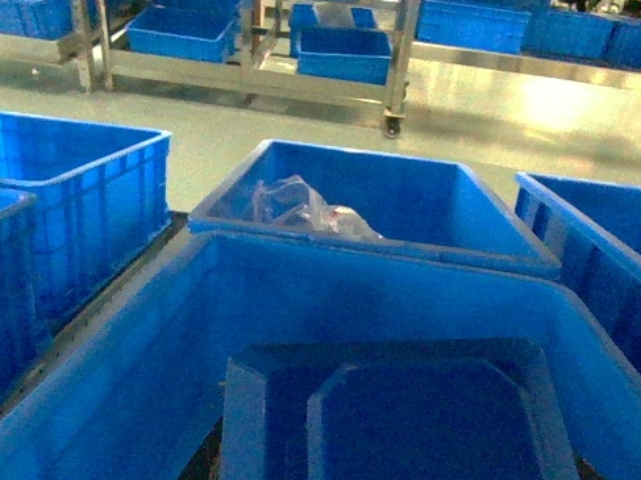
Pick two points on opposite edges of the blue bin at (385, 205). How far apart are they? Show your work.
Real size ≈ 33.9 cm
Edge pixels: (223, 184), (521, 223)
Size in pixels = √((521 − 223)² + (223 − 184)²) = 301 px
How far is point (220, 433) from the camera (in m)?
0.070
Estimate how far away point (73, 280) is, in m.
0.630
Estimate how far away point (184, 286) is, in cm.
40.5
